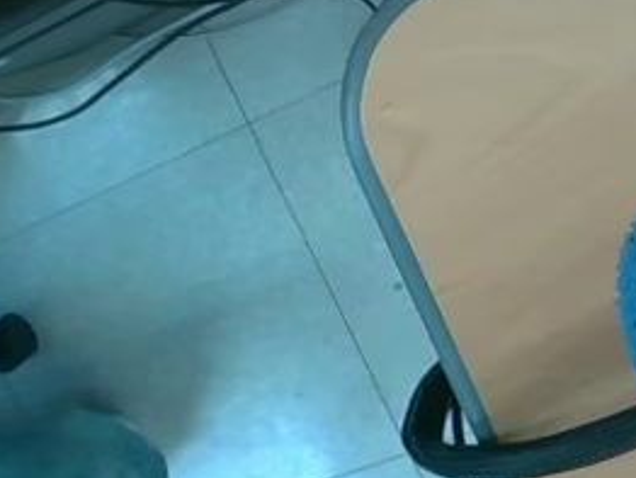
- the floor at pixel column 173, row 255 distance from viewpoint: 45.2 in
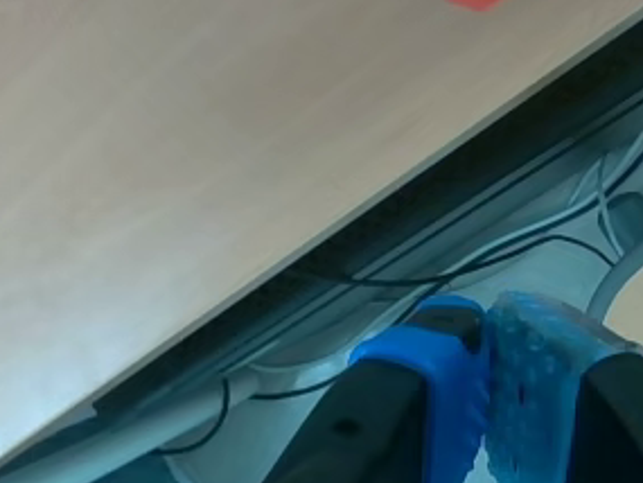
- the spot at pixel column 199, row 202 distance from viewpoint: 17.2 in
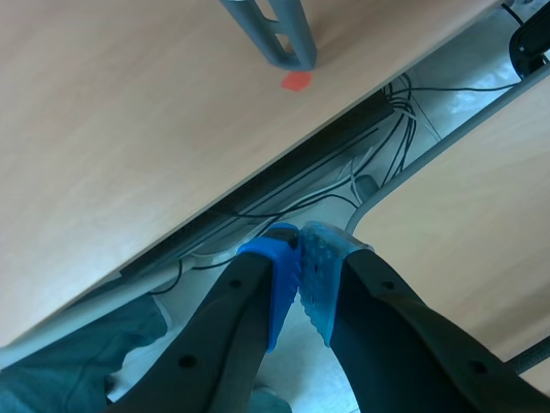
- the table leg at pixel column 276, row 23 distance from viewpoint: 10.8 in
